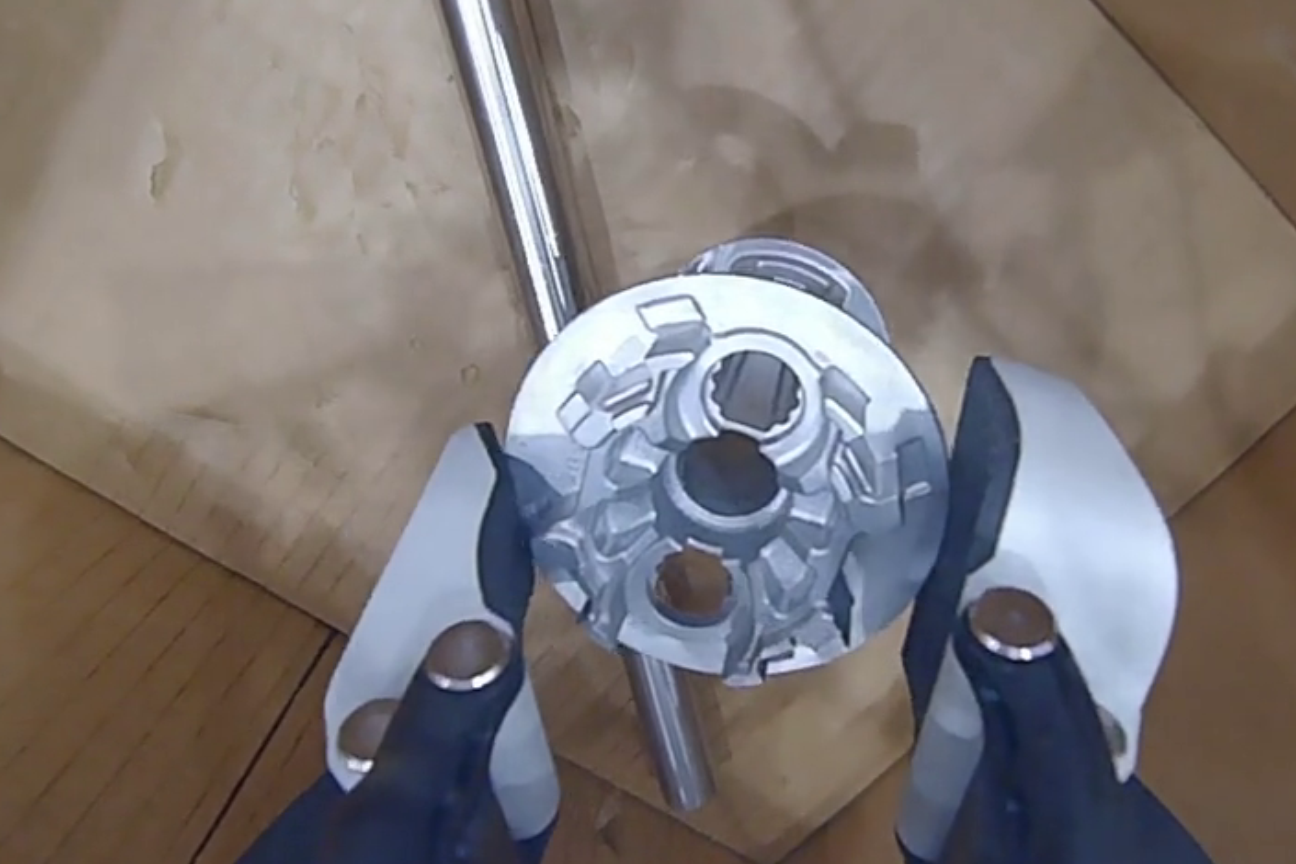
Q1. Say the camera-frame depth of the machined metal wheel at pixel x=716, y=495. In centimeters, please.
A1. Approximately 10.3 cm

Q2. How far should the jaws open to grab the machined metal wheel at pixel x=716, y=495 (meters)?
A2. Approximately 0.049 m

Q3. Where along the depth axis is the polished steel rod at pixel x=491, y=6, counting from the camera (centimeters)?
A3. Approximately 15.1 cm

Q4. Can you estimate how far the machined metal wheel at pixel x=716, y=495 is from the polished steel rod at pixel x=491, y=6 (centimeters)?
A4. Approximately 9.9 cm

